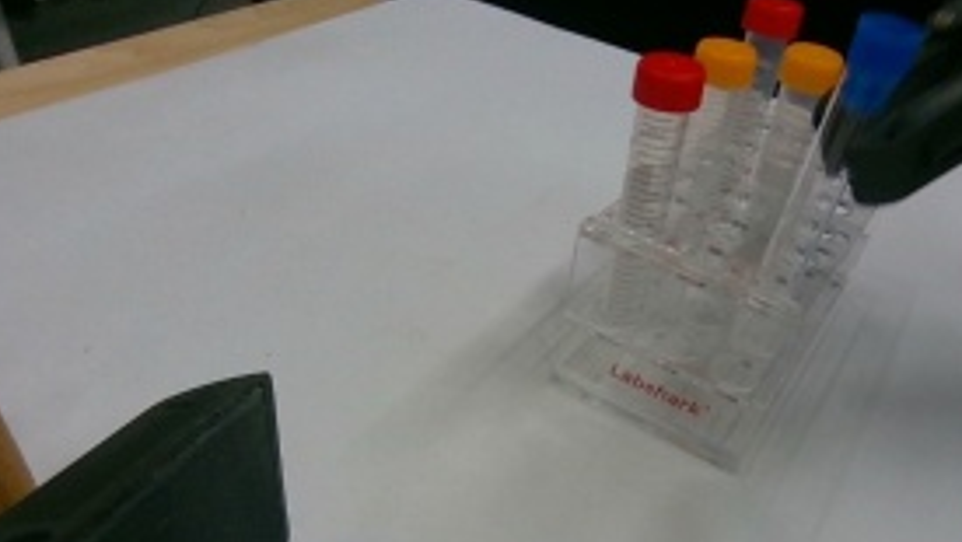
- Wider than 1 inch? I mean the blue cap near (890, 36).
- no
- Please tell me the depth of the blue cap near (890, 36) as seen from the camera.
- 7 inches
